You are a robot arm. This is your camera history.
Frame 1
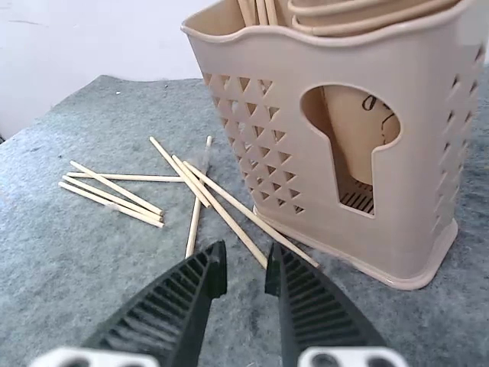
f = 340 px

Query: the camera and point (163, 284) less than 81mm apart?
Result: no
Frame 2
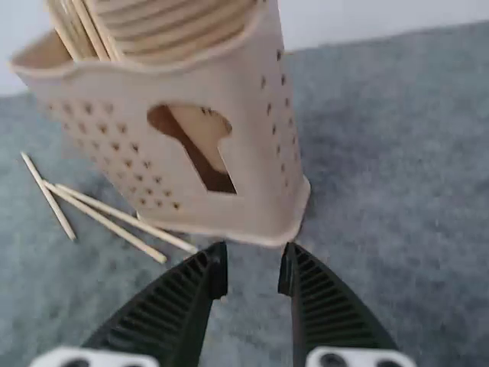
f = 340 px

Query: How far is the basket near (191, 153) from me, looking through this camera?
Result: around 222mm
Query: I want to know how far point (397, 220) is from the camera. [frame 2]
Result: around 241mm
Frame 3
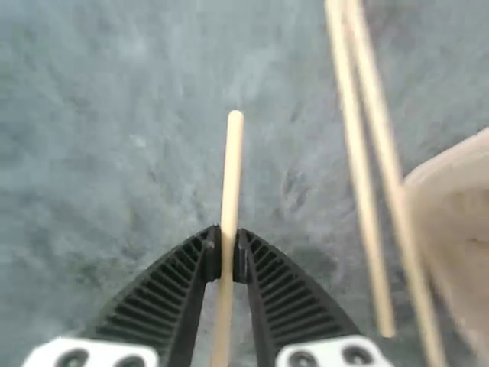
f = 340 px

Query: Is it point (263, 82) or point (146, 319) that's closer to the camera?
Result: point (146, 319)
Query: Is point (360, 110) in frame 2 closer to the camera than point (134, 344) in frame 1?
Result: no
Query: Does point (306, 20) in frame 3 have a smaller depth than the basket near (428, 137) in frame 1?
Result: no
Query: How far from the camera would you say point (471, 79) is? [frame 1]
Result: around 144mm
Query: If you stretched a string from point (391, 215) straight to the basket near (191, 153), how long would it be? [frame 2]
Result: around 146mm
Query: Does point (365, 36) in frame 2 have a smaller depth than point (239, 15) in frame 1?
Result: no
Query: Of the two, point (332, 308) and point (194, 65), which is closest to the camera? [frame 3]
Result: point (332, 308)
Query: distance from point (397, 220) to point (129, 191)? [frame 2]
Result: around 200mm
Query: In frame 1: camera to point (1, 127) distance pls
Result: around 1129mm
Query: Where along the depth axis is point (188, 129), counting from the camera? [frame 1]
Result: around 440mm
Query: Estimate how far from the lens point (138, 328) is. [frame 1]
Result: around 85mm
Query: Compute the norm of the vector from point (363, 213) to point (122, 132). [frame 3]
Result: around 117mm
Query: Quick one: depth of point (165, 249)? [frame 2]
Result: around 272mm
